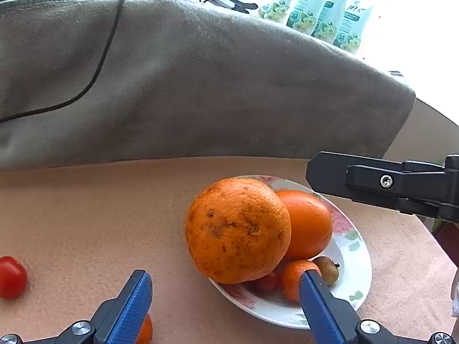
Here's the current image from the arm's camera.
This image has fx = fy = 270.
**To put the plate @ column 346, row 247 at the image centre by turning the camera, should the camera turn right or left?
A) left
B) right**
B)

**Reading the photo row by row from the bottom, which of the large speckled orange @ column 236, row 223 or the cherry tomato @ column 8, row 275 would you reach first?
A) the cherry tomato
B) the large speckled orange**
A)

